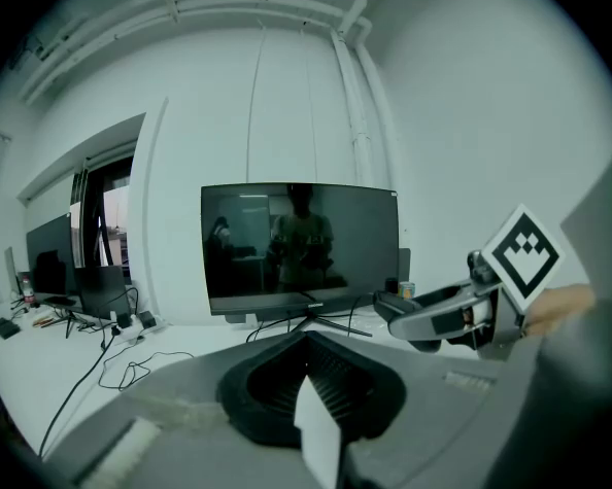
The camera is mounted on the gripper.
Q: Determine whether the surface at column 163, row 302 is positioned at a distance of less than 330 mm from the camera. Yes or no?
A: no
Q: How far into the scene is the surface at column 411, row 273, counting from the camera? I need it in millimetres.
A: 833 mm
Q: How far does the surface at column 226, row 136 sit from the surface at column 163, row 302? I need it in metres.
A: 0.776 m
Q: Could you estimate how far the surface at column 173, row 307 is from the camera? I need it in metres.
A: 0.512 m
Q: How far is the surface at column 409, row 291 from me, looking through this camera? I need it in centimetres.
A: 44.0 cm
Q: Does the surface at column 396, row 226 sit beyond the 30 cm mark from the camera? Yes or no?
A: yes
